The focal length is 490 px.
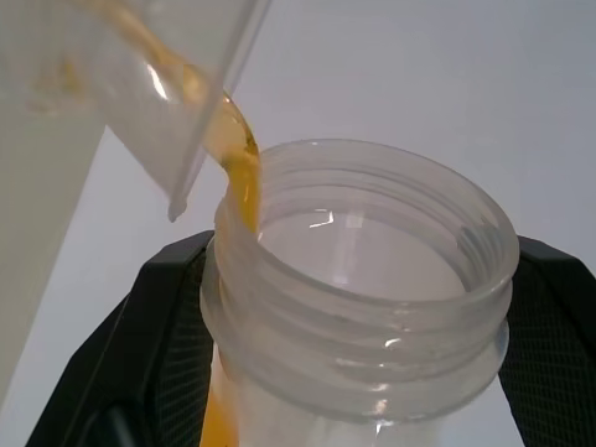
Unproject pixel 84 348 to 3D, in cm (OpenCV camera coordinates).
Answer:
(-2.9, 1.7, 6.7)

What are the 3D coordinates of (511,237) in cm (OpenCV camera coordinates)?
(3.7, 0.2, 8.5)

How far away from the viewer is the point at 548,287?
0.07 m

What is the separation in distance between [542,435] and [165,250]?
0.219ft

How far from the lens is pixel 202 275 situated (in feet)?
0.26

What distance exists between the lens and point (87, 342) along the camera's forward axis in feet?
0.23

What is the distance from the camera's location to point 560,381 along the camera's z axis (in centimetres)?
7.1

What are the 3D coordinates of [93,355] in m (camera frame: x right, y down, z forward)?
(-0.027, 0.018, 0.065)

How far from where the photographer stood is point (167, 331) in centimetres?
6.6

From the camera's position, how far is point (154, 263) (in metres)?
0.08

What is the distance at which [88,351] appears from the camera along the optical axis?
2.63 inches

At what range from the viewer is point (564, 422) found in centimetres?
7.0

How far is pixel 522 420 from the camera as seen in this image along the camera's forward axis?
8.0 centimetres
